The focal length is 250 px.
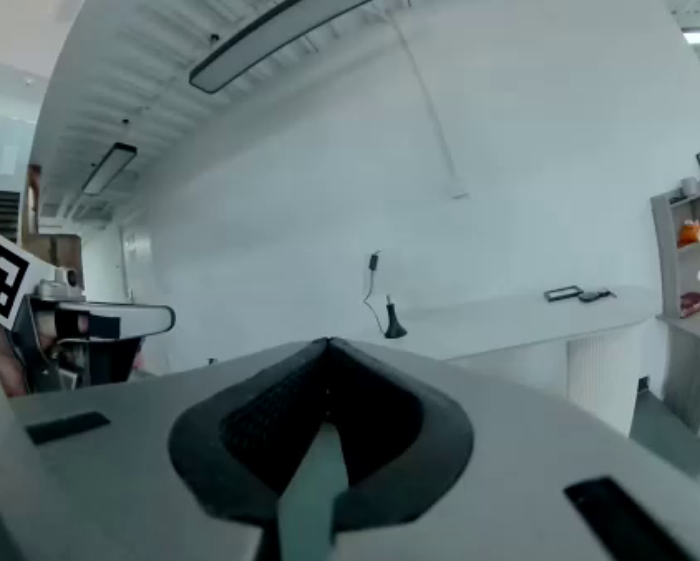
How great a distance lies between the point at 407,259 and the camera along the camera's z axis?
135.0cm

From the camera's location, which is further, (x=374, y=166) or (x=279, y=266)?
(x=279, y=266)

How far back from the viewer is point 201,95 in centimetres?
143.8

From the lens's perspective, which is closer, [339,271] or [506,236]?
[506,236]

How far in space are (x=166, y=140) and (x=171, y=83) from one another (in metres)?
0.88

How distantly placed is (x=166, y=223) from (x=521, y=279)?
3009mm

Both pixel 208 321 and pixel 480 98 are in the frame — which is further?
pixel 208 321

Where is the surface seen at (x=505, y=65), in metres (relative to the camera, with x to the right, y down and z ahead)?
(0.882, -1.096, 0.921)

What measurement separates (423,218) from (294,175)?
87.9 cm

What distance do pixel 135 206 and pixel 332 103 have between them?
2.93m

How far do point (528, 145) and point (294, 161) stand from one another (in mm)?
1389

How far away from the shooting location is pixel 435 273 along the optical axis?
1.31m

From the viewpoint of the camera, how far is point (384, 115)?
48.38 inches

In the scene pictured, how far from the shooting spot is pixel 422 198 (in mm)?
1256

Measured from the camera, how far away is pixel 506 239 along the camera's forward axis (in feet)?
3.75

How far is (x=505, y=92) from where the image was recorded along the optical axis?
96.7 cm

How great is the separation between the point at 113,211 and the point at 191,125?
2438 millimetres

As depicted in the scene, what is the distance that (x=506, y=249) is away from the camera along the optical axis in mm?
1152

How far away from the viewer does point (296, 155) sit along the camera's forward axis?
148.4 cm

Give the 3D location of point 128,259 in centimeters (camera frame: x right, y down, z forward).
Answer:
(-298.8, -12.6, 271.1)

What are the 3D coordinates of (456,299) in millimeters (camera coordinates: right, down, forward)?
(557, 113, 1292)
